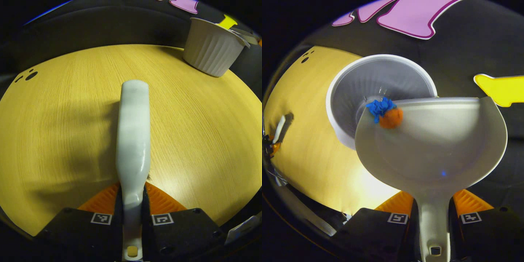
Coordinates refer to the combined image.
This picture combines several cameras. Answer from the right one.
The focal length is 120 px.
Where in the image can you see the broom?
(277, 138)

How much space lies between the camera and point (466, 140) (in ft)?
0.482

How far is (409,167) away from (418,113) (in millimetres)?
100

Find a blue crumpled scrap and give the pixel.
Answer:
(380,106)

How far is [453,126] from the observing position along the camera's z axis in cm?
16.1

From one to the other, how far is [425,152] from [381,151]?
0.228 feet

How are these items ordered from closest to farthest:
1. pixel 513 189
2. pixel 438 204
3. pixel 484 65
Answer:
pixel 438 204 < pixel 484 65 < pixel 513 189

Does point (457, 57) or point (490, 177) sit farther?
point (490, 177)

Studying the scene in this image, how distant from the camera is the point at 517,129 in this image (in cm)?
26.0

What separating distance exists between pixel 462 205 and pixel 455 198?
0.014 meters

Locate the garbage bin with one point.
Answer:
[374,83]

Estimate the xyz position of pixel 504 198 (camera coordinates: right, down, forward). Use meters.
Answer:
(0.529, 0.418, 0.287)

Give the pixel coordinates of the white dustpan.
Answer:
[435, 145]

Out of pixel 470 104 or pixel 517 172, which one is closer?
pixel 470 104

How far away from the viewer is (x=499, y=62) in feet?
0.424

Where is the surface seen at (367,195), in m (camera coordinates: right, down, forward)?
(-0.130, 0.283, 0.404)

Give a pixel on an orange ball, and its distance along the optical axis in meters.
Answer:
(391, 118), 0.189 meters

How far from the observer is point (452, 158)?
0.480 feet

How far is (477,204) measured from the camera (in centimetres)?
6.4

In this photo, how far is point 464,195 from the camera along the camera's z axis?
8.5 centimetres

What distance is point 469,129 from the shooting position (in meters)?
0.150

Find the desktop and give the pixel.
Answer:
[305, 145]
